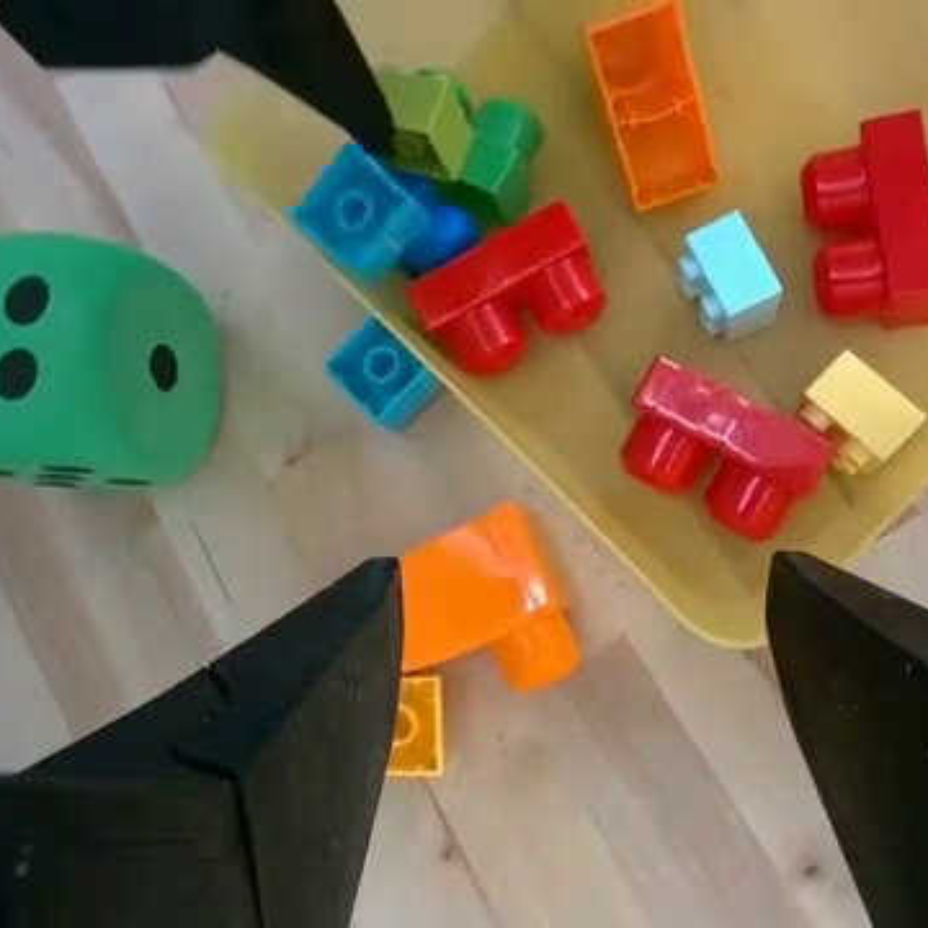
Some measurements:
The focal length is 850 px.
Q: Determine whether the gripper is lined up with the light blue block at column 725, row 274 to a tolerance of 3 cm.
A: No
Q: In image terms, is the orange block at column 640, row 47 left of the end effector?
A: No
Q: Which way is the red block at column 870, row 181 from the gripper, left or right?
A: Easy: right.
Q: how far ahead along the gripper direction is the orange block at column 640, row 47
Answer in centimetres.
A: Close to 21.2 cm.
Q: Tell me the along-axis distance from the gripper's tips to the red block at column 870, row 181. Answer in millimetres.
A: Estimated 188 mm.
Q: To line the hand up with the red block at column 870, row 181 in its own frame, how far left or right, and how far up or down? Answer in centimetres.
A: To center the red block at column 870, row 181 on the tool axis, the gripper moves 9.9 cm right and 4.5 cm up.
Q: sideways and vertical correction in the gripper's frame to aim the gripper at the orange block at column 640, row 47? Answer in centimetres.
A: The gripper should go 2.7 cm right and 8.6 cm up.
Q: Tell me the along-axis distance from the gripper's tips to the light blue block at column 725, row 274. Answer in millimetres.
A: 181 mm along the approach axis.
